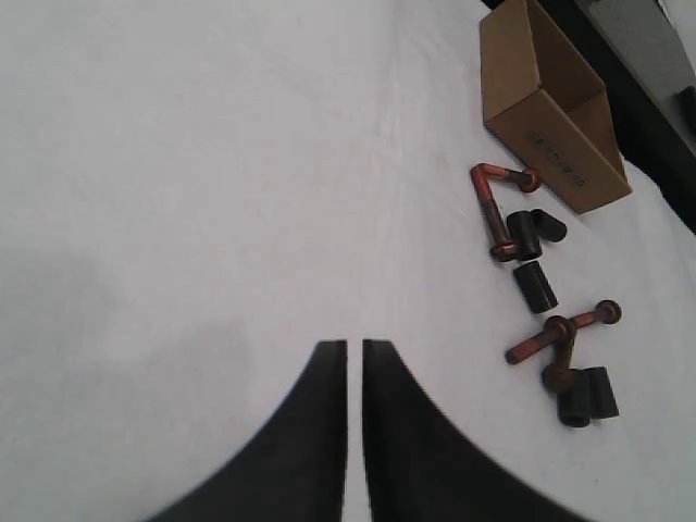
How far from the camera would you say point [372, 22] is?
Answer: about 38.9 cm
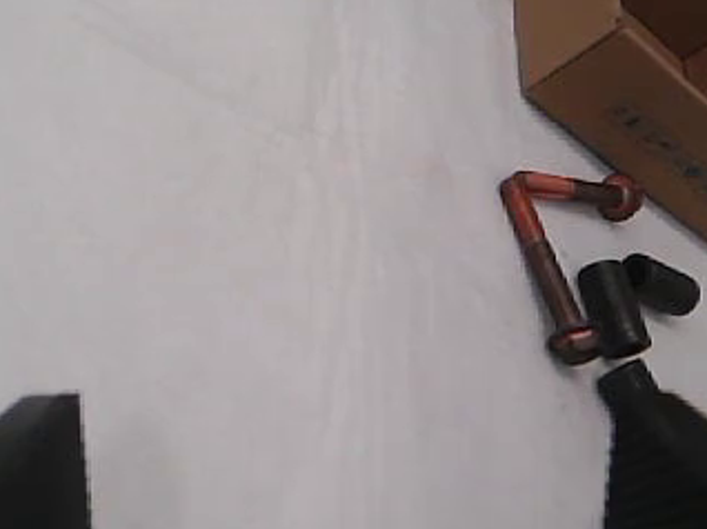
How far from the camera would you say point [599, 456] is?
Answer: about 38.4 cm
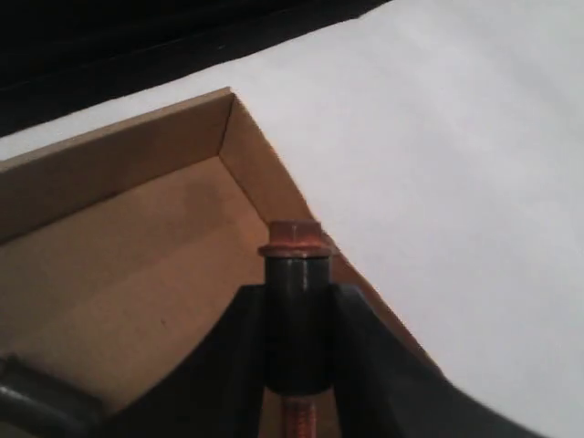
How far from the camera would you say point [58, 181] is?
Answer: about 18.1 cm
